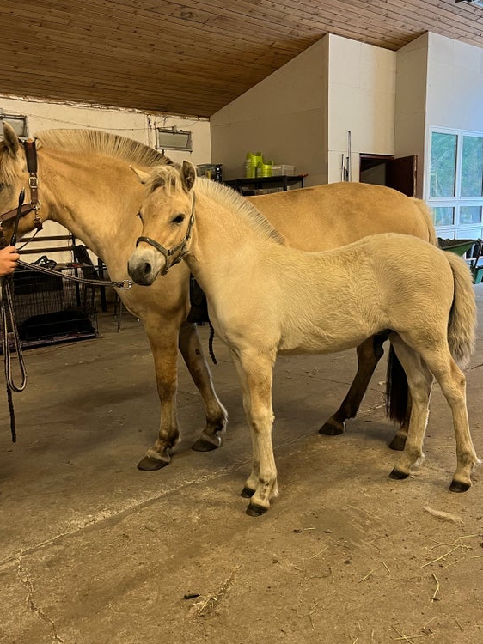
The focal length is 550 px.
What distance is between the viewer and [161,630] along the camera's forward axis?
5.82 feet

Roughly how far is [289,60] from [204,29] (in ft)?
5.44

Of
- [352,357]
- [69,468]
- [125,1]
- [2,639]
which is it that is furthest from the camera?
[125,1]

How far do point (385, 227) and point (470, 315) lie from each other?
0.86 metres

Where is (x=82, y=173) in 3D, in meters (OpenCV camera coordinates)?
(-0.81, -0.76, 2.85)

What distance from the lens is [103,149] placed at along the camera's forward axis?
115 inches

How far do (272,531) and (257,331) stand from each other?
2.81 feet

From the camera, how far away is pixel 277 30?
7596 millimetres

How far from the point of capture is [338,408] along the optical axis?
3.82 meters

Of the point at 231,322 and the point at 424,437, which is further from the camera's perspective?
the point at 424,437

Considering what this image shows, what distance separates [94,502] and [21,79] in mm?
6482

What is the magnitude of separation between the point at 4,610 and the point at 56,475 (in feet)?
3.61

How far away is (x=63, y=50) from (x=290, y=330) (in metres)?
6.12

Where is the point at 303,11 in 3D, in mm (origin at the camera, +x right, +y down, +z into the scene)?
(831, -4113, 7295)

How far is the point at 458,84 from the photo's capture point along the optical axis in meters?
9.31

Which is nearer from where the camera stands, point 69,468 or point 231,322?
point 231,322

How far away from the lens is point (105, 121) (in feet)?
27.7

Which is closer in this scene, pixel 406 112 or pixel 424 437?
pixel 424 437

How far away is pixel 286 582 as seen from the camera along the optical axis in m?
1.97

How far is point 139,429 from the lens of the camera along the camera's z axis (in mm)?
3600

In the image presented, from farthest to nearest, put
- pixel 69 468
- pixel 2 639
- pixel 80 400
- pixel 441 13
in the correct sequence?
pixel 441 13
pixel 80 400
pixel 69 468
pixel 2 639

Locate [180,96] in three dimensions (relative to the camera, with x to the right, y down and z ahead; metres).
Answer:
(-0.96, -3.58, 8.81)

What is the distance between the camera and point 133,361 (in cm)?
526
